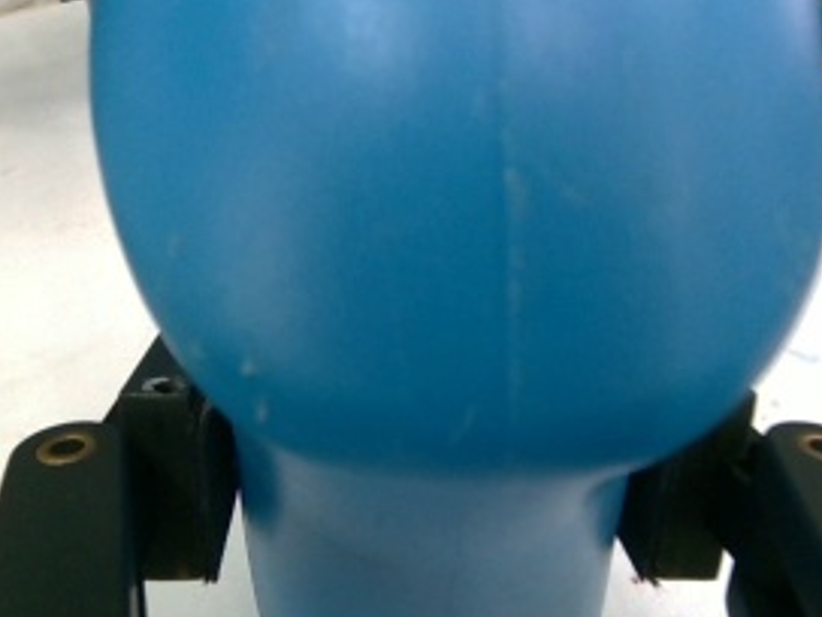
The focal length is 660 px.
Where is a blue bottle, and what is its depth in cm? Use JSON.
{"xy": [466, 155], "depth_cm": 4.2}
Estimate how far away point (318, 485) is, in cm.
6.2
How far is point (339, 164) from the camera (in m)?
0.04
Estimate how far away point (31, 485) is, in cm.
6.3
